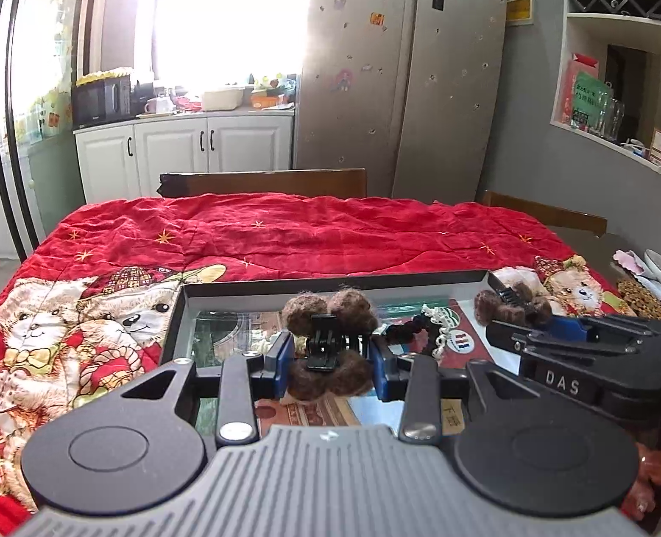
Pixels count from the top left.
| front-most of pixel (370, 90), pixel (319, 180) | pixel (319, 180) |
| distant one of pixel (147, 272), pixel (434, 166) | pixel (434, 166) |
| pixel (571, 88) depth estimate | 31.5 inches |
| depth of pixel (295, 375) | 5.0 inches |
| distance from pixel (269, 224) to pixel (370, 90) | 39.8 inches |
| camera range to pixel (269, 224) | 17.1 inches |
